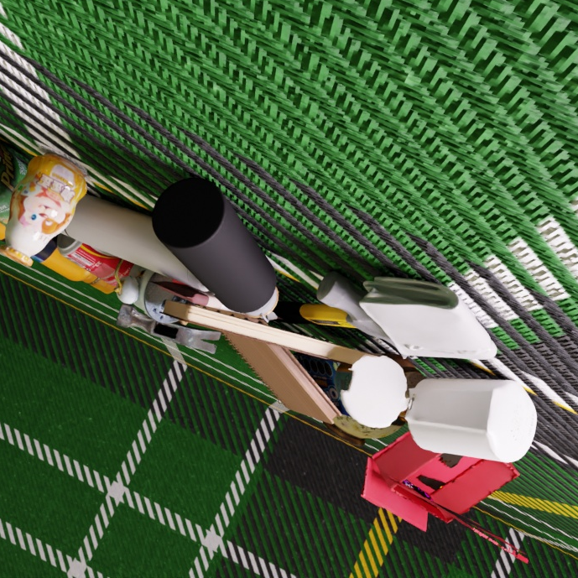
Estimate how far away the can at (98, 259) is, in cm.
96.2
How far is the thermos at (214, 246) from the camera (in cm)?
69.1
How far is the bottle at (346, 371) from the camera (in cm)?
87.5
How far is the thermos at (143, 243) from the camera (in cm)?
81.4
